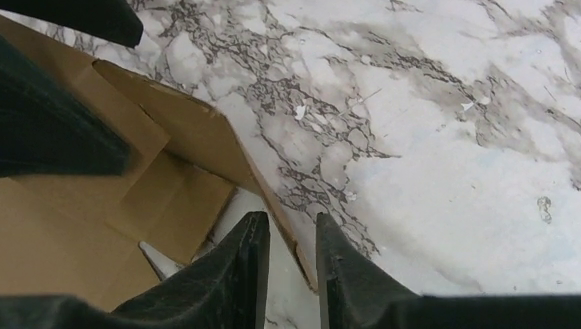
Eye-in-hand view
> checking depth order, the sheet located at <0, 224> or the surface at <212, 161> nearer the camera?
the surface at <212, 161>
> ok so the surface at <508, 247> and the surface at <101, 280>, which one is further away from the camera in this shot
the surface at <101, 280>
> What's the depth to the surface at <27, 254>?
23.6 centimeters
> Does the surface at <109, 221> appear closer to the camera than the surface at <92, 160> in this picture? (yes/no)
no
> For this image, determine the depth of the surface at <478, 69>.
22.2 centimeters
> If you measured straight from the surface at <92, 160> to the sheet located at <0, 224> with a ruler, what would you get?
14.5 centimeters
